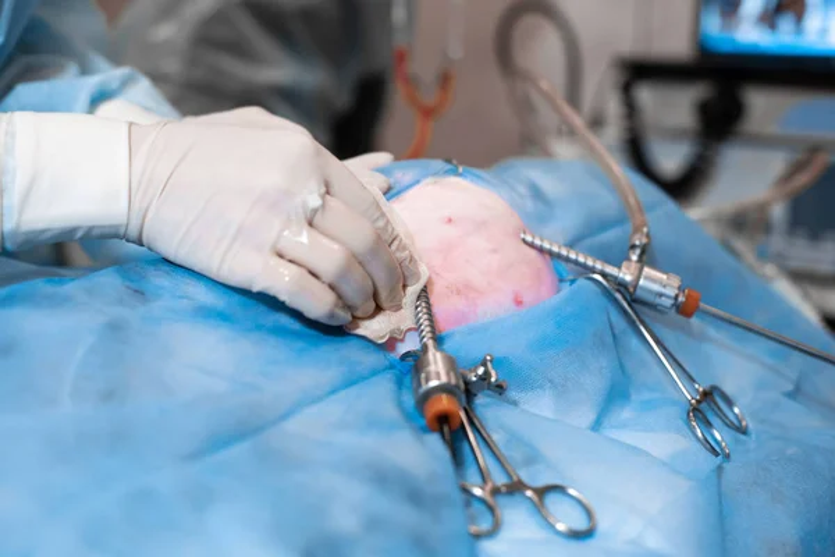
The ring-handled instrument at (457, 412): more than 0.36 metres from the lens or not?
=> Yep
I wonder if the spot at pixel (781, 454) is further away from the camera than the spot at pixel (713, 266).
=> Nope
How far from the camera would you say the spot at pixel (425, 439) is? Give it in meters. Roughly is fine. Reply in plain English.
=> Roughly 0.61 metres from the viewpoint.
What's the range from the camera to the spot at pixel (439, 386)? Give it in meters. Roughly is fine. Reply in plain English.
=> About 0.61 metres.
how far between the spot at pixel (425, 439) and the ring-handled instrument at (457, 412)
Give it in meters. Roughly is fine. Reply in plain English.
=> Looks like 0.02 metres.
